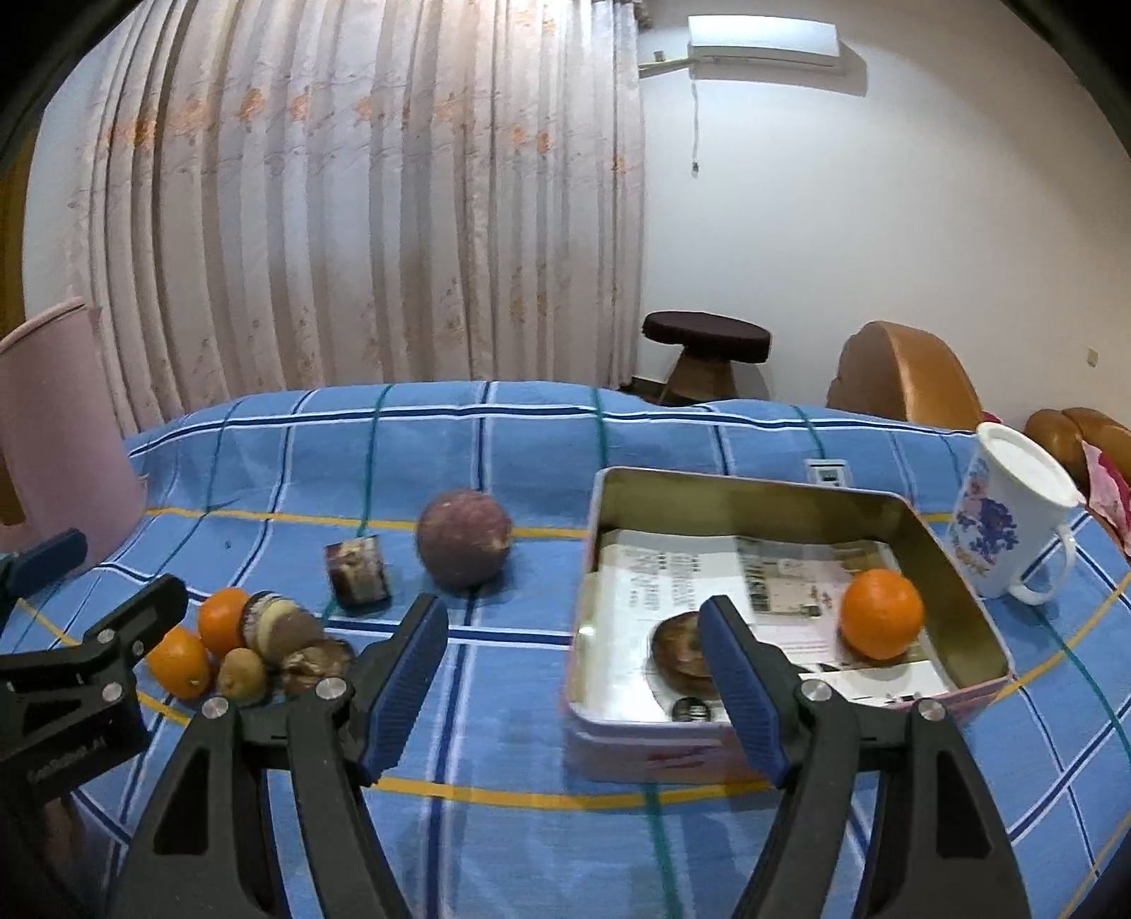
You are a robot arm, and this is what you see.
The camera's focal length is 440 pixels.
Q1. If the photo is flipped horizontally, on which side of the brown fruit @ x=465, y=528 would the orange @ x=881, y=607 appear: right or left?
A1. Left.

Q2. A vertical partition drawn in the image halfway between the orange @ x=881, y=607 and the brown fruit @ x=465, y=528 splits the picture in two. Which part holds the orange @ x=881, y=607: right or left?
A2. Right.

